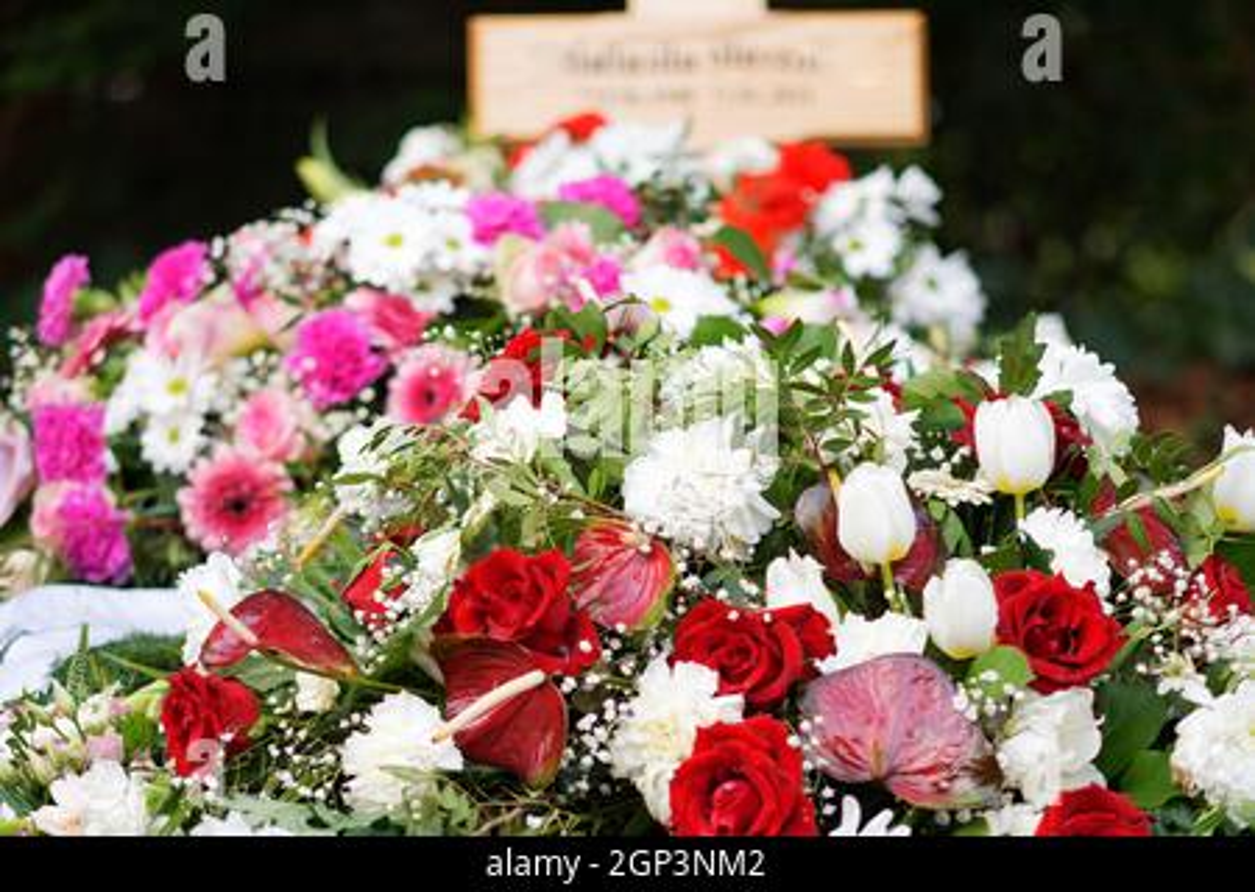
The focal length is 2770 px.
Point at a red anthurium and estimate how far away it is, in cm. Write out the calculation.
Location: (899, 734)
Opposite edges: (810, 684), (997, 787)
Span in the image = √((997 − 810)² + (787 − 684)²) = 213 px
Physical span ≈ 9.5 cm
Distance = focal length × physical span / span in the image = 2770 × 9.5 / 213 = 123.5 cm
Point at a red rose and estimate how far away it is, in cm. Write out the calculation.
Location: (754, 648)
Opposite edges: (676, 639), (829, 653)
Span in the image = √((829 − 676)² + (653 − 639)²) = 154 px
Physical span ≈ 7.0 cm
Distance = focal length × physical span / span in the image = 2770 × 7.0 / 154 = 125.9 cm
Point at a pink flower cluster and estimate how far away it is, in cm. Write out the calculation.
Location: (333, 358)
Opposite edges: (330, 310), (336, 402)
Span in the image = √((336 − 330)² + (402 − 310)²) = 92 px
Physical span ≈ 6.3 cm
Distance = focal length × physical span / span in the image = 2770 × 6.3 / 92 = 189.7 cm
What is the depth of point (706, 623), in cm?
127.5
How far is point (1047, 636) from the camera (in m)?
1.265
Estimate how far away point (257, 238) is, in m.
1.987
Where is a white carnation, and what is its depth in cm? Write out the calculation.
Location: (667, 728)
Opposite edges: (637, 787), (698, 664)
Span in the image = √((698 − 637)² + (787 − 664)²) = 137 px
Physical span ≈ 6.2 cm
Distance = focal length × physical span / span in the image = 2770 × 6.2 / 137 = 125.4 cm
